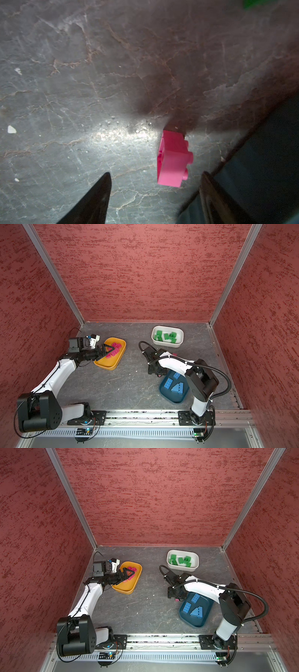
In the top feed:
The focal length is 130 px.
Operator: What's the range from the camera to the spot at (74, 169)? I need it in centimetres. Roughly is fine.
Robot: 15
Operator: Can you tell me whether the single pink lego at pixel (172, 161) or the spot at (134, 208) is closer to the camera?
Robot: single pink lego at pixel (172, 161)
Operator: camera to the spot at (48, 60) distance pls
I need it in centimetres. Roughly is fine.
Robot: 11
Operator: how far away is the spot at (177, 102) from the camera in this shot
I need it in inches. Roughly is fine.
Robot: 4
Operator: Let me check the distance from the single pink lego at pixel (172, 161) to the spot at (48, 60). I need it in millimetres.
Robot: 127
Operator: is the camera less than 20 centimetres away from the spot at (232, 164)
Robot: yes
